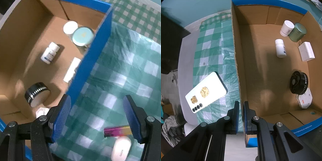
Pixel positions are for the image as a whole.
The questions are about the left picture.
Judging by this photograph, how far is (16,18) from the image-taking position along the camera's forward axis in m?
0.217

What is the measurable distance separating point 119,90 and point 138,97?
0.048m

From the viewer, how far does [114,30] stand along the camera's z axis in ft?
0.794

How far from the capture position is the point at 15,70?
11.66 inches

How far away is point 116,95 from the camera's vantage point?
0.232m

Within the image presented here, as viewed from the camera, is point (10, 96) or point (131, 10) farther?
point (131, 10)

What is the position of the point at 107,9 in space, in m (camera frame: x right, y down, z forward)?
(0.042, -0.116, 0.151)

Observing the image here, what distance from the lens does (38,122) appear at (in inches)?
3.01

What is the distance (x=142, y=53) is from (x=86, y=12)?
6.22 inches

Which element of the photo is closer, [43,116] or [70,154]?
[43,116]

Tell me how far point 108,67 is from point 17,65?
0.263 metres

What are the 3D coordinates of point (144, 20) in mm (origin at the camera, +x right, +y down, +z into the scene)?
(395, -371, 533)

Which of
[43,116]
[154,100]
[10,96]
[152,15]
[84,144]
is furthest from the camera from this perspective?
[152,15]

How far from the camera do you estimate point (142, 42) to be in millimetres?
224

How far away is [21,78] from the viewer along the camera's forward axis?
0.288 m

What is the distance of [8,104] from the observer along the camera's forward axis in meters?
0.273

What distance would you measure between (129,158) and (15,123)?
272mm
